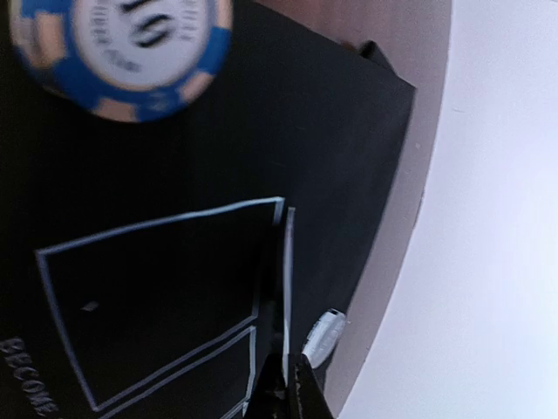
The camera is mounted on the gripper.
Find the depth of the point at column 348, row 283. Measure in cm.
I'd say 26 cm.
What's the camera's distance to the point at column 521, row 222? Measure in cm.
Estimated at 44 cm.
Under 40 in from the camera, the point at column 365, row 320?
yes
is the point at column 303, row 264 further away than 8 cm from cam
yes
